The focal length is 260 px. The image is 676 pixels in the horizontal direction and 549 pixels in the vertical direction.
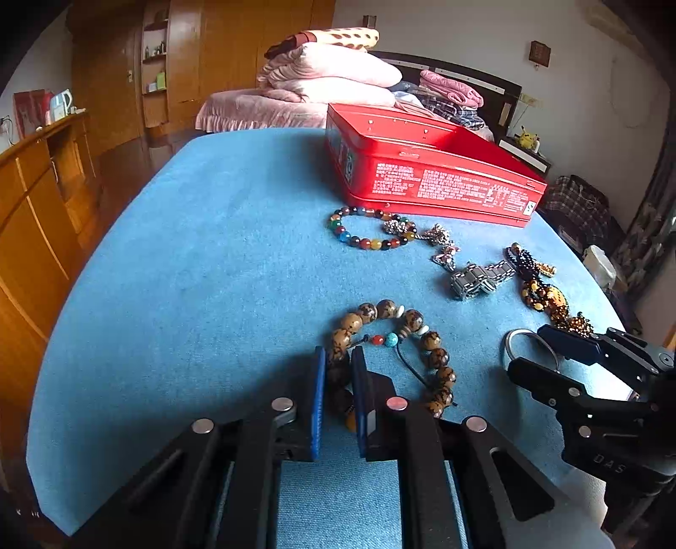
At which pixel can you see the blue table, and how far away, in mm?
[190,275], 155 mm

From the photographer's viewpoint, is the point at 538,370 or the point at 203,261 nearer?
the point at 538,370

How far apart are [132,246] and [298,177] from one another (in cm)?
18.5

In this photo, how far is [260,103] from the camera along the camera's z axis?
1.060 m

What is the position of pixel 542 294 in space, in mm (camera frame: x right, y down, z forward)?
(165, 6, 162)

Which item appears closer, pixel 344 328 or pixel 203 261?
pixel 344 328

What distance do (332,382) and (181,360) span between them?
3.13 inches

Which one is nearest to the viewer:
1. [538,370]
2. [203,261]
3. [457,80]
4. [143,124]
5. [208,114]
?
[538,370]

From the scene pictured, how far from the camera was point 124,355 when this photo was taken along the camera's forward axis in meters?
0.107

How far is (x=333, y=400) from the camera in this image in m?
0.111

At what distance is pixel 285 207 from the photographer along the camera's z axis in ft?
0.719

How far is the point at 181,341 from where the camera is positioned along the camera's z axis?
12.1 cm

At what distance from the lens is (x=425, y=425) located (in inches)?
2.37

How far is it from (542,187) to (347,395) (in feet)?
1.039

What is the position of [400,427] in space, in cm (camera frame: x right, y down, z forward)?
(1.7, 3.9, 6.4)

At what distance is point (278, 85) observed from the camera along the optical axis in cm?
98.1

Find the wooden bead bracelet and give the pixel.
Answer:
(392,354)

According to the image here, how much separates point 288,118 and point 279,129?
69.2cm

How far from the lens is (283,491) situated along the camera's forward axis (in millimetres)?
81
